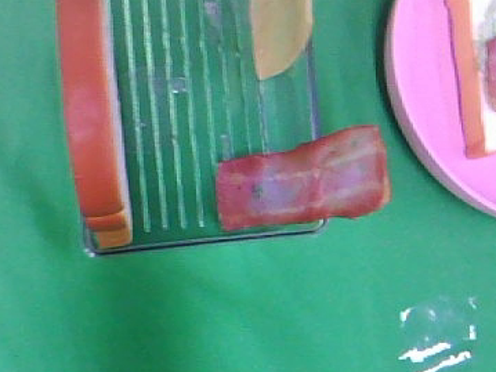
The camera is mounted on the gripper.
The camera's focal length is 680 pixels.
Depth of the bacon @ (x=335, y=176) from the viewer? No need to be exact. 14 in
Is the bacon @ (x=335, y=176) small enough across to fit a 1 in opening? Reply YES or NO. NO
